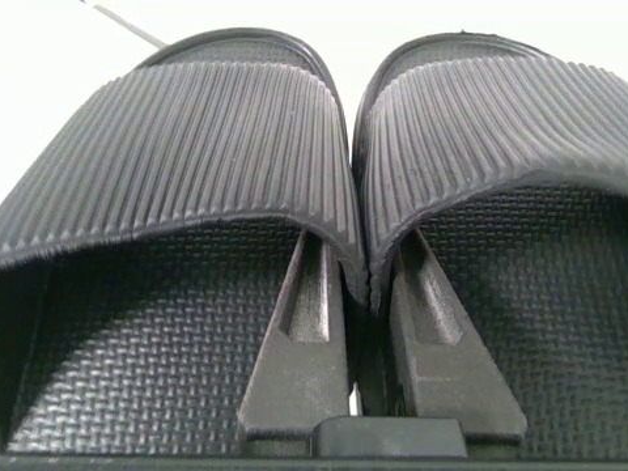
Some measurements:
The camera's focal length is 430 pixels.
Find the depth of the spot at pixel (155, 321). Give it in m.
0.109 m

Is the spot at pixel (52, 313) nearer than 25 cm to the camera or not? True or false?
True

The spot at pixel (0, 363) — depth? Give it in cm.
9.7 cm

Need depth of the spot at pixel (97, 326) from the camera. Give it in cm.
10.5 cm

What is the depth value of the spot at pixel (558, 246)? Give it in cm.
11.2 cm

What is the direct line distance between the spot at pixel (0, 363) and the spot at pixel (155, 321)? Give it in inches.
1.3 in

